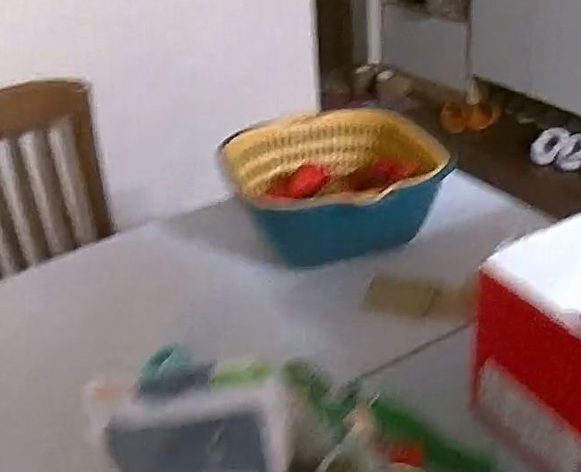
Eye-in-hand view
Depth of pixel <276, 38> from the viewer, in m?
approximately 1.388 m
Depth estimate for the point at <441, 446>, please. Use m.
approximately 0.347 m
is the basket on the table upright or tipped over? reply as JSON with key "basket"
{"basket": "upright"}
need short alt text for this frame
A blue and yellow basket holding red items sits on a pale table, with a red and white box at the right.
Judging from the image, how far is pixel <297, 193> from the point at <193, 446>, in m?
approximately 0.289 m
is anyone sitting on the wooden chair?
No, the chair at the left has nobody on it.
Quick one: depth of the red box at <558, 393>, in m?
approximately 0.313 m
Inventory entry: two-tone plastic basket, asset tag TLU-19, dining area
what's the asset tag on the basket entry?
TLU-19
